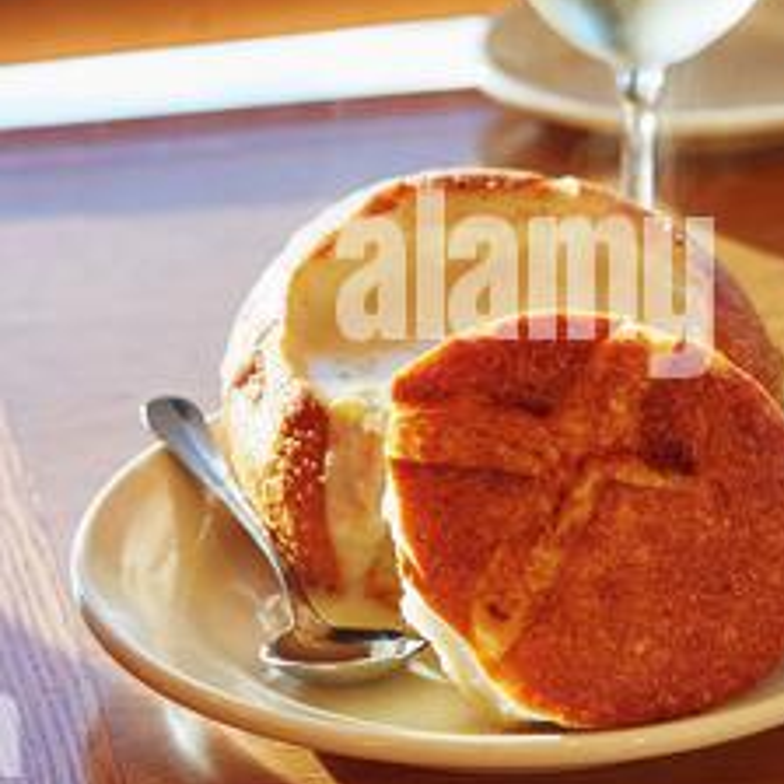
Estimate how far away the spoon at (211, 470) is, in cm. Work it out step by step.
Opposite edges: (145, 404), (402, 669)
Actual size across the view ≈ 8.3 cm
Apparent size = √((402 − 145)² + (669 − 404)²) = 369 px
Focal length ≈ 3920 px
Depth = focal length × actual size / apparent size = 3920 × 8.3 / 369 = 88.2 cm
